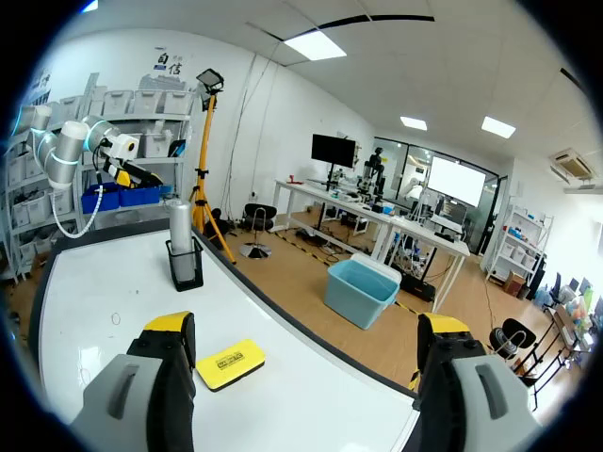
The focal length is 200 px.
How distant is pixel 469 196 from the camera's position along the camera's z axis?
1.435m

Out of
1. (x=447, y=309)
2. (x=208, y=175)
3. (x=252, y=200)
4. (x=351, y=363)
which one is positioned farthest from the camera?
(x=252, y=200)

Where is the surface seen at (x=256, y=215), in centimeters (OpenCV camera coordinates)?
(-47.5, -14.9, 186.0)

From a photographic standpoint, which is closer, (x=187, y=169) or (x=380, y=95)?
(x=187, y=169)

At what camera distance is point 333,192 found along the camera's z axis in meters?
2.299

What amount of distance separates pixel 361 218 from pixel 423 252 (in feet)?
4.243

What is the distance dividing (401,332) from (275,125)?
319.3 cm

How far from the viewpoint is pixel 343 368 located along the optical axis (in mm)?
285

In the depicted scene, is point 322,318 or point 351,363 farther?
point 322,318

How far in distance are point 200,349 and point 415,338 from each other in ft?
5.377

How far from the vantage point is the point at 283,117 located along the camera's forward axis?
2.864 meters

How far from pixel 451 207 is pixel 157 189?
289.8 centimetres

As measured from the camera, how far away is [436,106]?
247.9cm

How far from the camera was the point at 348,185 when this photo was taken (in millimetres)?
3297

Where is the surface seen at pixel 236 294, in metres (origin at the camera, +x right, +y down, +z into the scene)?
(-0.162, 0.146, 0.421)

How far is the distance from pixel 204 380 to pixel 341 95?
4.557 meters

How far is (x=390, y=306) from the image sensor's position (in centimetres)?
167.3

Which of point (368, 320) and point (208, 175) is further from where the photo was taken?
point (208, 175)

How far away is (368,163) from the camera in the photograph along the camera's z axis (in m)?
3.422

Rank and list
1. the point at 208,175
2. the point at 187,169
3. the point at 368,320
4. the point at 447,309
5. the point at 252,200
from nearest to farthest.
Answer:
1. the point at 368,320
2. the point at 447,309
3. the point at 187,169
4. the point at 208,175
5. the point at 252,200

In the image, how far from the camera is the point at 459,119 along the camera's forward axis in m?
2.465

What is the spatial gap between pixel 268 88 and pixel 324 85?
50.82 inches

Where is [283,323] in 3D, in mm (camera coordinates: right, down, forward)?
(-47, 188, 370)
